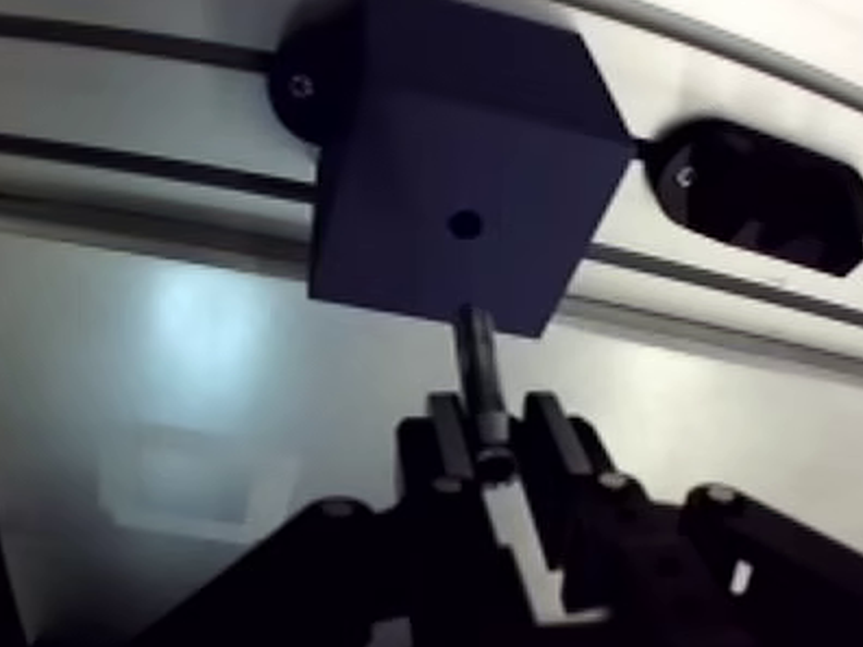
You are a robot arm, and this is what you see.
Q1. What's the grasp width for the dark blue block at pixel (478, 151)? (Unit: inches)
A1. 3 inches wide.

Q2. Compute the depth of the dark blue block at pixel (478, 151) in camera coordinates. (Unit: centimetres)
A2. The depth is 21 centimetres.

